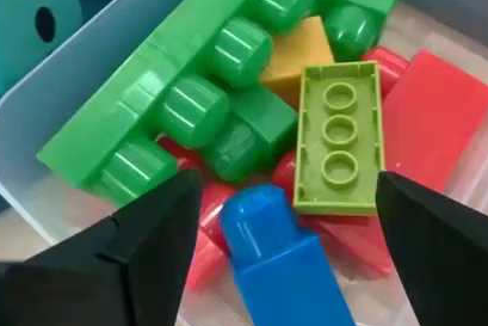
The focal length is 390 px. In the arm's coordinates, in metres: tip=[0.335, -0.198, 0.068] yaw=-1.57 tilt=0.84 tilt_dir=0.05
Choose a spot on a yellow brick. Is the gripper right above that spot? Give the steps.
Yellow brick: pixel (302, 57)
Going straight down, the gripper lands at: (288, 215)
Gap right in the picture ≈ 0.010 m
Gap up in the picture ≈ 0.074 m
Picture right, in the arm's axes = (cos(yaw), sin(yaw)) = (cos(-1.57), sin(-1.57)) = (0.001, -1.000)
Picture up, in the arm's axes = (-sin(yaw), cos(yaw)) = (1.000, 0.001)
Move = gap right × picture right + gap up × picture up = 0.010 × (0.001, -1.000) + 0.074 × (1.000, 0.001) = (0.074, -0.010) m
Goal = tip + move = (0.335, -0.198) + (0.074, -0.010) = (0.409, -0.208) m
Distance to move = √(0.074² + (-0.010)²) = 0.075 m
Lined up (within 0.02 m)? 0.075 ≥ 0.02, so no
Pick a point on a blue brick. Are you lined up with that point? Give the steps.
Blue brick: pixel (271, 248)
Going straight down, the gripper lands at: (288, 215)
Gap right in the picture ≈ -0.006 m
Gap up in the picture ≈ -0.011 m
Picture right, in the arm's axes = (cos(yaw), sin(yaw)) = (cos(-1.57), sin(-1.57)) = (0.001, -1.000)
Picture up, in the arm's axes = (-sin(yaw), cos(yaw)) = (1.000, 0.001)
Move = gap right × picture right + gap up × picture up = -0.006 × (0.001, -1.000) + (-0.011) × (1.000, 0.001) = (-0.011, 0.006) m
Goal = tip + move = (0.335, -0.198) + (-0.011, 0.006) = (0.324, -0.192) m
Distance to move = √((-0.011)² + 0.006²) = 0.013 m
Lined up (within 0.02 m)? 0.013 < 0.02, so yes
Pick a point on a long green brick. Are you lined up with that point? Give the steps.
Long green brick: pixel (189, 81)
Going straight down, the gripper lands at: (288, 215)
Gap right in the picture ≈ -0.036 m
Gap up in the picture ≈ 0.048 m
Picture right, in the arm's axes = (cos(yaw), sin(yaw)) = (cos(-1.57), sin(-1.57)) = (0.001, -1.000)
Picture up, in the arm's axes = (-sin(yaw), cos(yaw)) = (1.000, 0.001)
Move = gap right × picture right + gap up × picture up = -0.036 × (0.001, -1.000) + 0.048 × (1.000, 0.001) = (0.048, 0.036) m
Goal = tip + move = (0.335, -0.198) + (0.048, 0.036) = (0.383, -0.162) m
Distance to move = √(0.048² + 0.036²) = 0.060 m
Lined up (within 0.02 m)? 0.060 ≥ 0.02, so no
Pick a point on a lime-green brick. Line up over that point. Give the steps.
Lime-green brick: pixel (340, 139)
Going straight down, the gripper lands at: (288, 215)
Gap right in the picture ≈ 0.022 m
Gap up in the picture ≈ 0.030 m
Picture right, in the arm's axes = (cos(yaw), sin(yaw)) = (cos(-1.57), sin(-1.57)) = (0.001, -1.000)
Picture up, in the arm's axes = (-sin(yaw), cos(yaw)) = (1.000, 0.001)
Move = gap right × picture right + gap up × picture up = 0.022 × (0.001, -1.000) + 0.030 × (1.000, 0.001) = (0.030, -0.022) m
Goal = tip + move = (0.335, -0.198) + (0.030, -0.022) = (0.365, -0.220) m
Distance to move = √(0.030² + (-0.022)²) = 0.037 m
Lined up already (within 0.02 m)? 0.037 ≥ 0.02, so no
